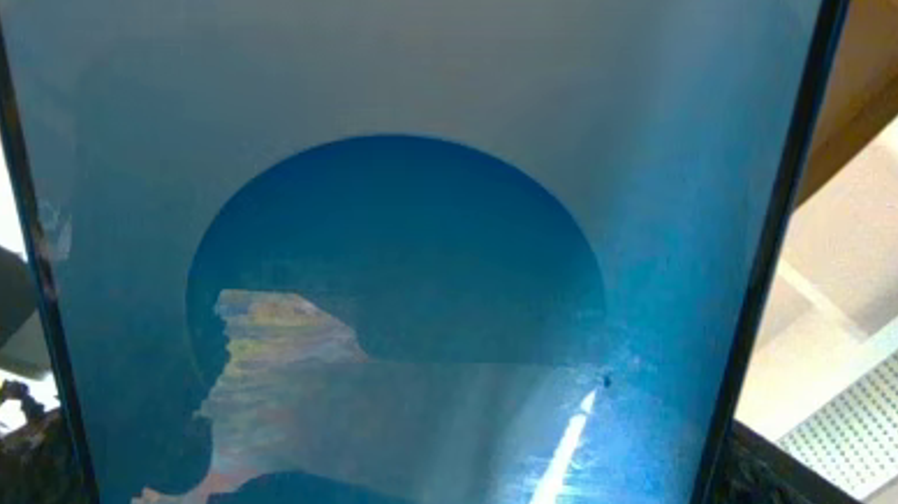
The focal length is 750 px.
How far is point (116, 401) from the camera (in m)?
0.09
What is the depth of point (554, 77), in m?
0.07
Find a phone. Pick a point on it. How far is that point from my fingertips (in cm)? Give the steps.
Where the fingertips would meet: at (398, 454), depth ≈ 9.5 cm
Phone: at (408, 40), depth ≈ 6.8 cm
Ahead = object depth - fingertip depth = 6.8 - 9.5 = -2.7 cm
Right of the fingertips ≈ 0.1 cm
Down from the fingertips ≈ -4.7 cm
Total distance = √(ahead² + right² + down²) = √((-2.7)² + 0.1² + (-4.7)²) = 5.4 cm
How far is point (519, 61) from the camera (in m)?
0.07
